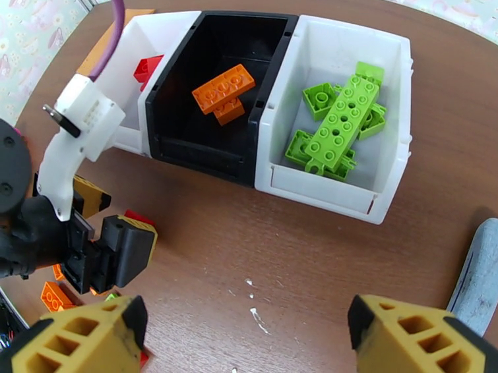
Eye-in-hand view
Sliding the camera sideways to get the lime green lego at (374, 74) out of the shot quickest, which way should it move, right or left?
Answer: left
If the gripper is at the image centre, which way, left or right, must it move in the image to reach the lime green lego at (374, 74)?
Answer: right
